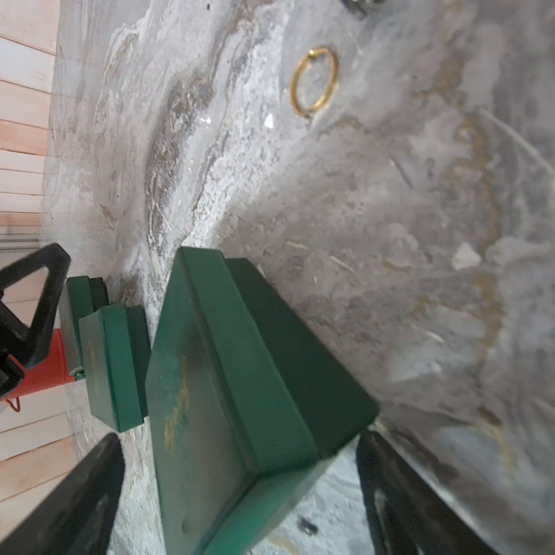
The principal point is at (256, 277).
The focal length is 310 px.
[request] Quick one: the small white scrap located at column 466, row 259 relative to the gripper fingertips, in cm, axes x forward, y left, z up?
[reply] [-1.4, -5.8, 5.4]
